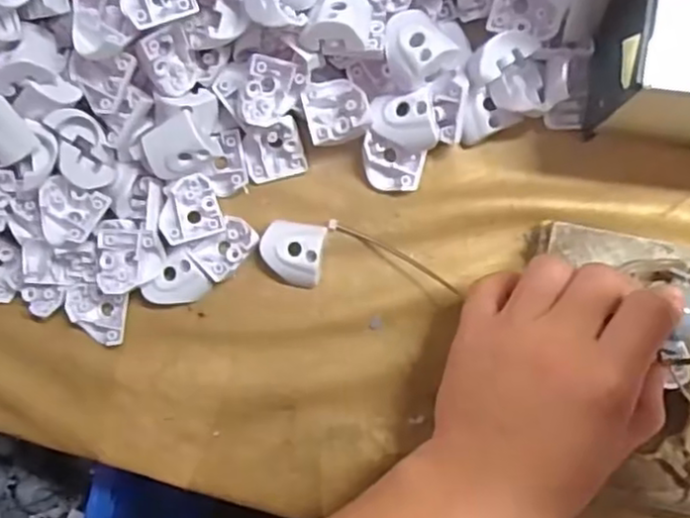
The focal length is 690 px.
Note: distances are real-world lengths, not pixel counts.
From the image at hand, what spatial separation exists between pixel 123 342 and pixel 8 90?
13.7 centimetres

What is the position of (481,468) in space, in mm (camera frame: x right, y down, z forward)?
(50, 78, 260)

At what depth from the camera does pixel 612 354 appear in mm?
259

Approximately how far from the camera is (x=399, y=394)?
0.350 m

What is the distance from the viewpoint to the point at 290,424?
1.160 feet

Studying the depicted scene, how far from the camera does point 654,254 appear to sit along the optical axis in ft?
1.061

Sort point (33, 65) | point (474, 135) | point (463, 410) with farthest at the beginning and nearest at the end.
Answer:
point (474, 135)
point (33, 65)
point (463, 410)

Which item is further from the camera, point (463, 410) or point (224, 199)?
point (224, 199)

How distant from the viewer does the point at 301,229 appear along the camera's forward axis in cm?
34.9

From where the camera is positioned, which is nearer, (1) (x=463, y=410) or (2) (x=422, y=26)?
(1) (x=463, y=410)

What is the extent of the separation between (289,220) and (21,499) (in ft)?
1.418

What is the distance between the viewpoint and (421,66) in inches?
12.60

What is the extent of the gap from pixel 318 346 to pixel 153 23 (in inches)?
6.84

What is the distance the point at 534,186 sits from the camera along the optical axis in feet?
1.141

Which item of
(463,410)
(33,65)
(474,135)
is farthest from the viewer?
(474,135)

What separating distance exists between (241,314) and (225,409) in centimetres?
5.0

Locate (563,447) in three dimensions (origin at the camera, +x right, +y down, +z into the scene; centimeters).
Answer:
(7.8, 6.7, 25.4)

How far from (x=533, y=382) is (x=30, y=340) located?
0.865 feet

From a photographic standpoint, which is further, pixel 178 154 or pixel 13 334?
pixel 13 334

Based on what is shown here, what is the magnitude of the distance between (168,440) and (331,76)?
206 millimetres

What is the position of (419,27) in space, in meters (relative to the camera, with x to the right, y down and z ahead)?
(0.034, -0.108, 0.324)

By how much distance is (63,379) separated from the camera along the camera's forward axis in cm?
36.4

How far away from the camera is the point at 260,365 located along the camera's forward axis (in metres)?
0.353
